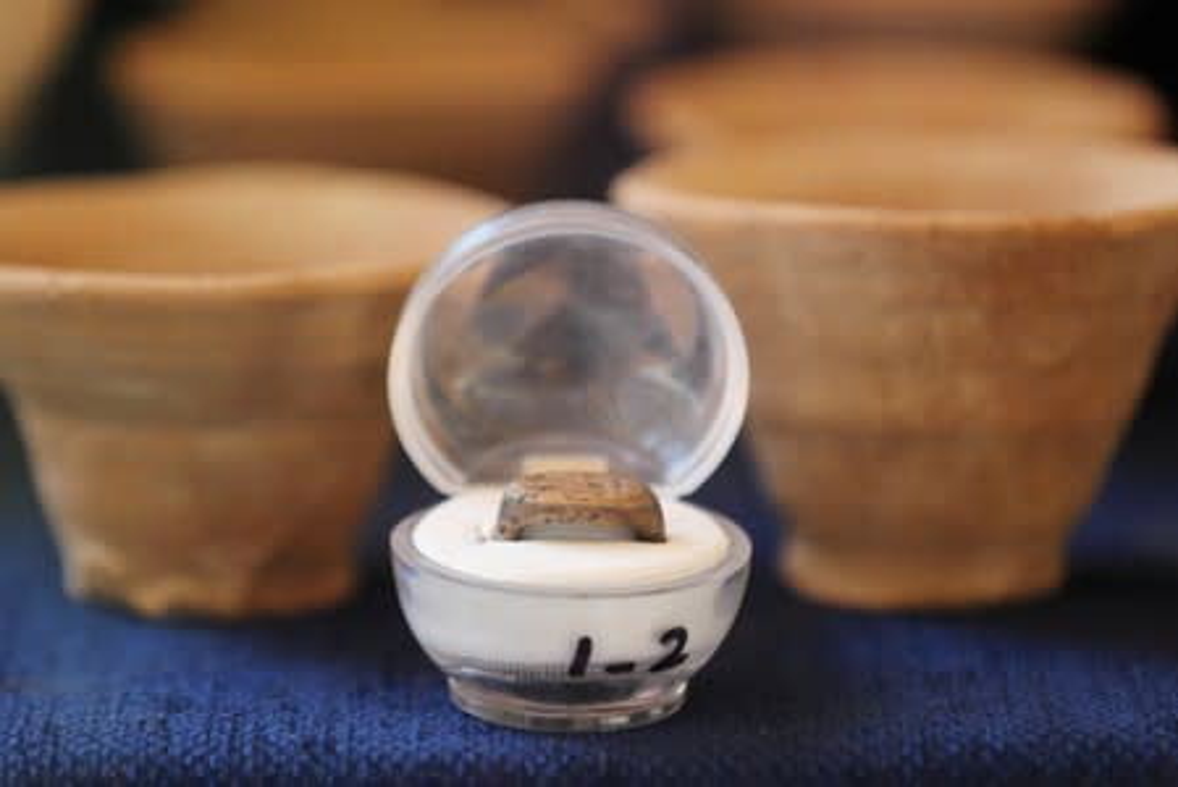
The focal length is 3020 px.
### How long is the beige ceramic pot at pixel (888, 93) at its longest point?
87 millimetres.

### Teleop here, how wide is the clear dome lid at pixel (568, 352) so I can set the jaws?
43 millimetres.

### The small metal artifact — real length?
18 millimetres.

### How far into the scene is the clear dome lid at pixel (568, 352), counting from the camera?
367 millimetres.

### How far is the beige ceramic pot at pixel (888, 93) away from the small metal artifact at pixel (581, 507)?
183 millimetres.

